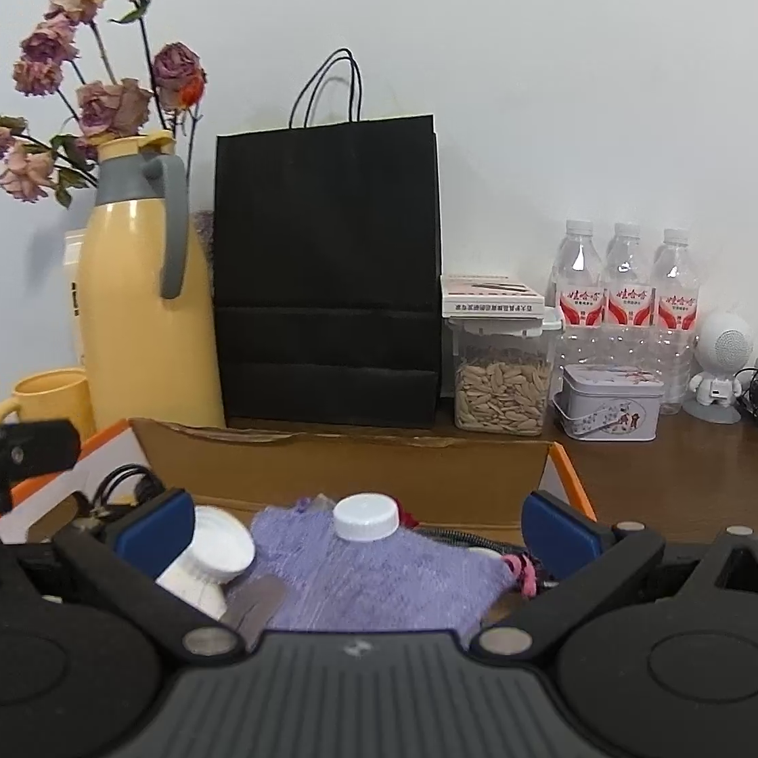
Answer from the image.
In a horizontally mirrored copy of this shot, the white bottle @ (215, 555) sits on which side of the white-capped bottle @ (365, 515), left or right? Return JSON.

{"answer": "right"}

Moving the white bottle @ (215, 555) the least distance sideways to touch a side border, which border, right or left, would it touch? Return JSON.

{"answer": "left"}

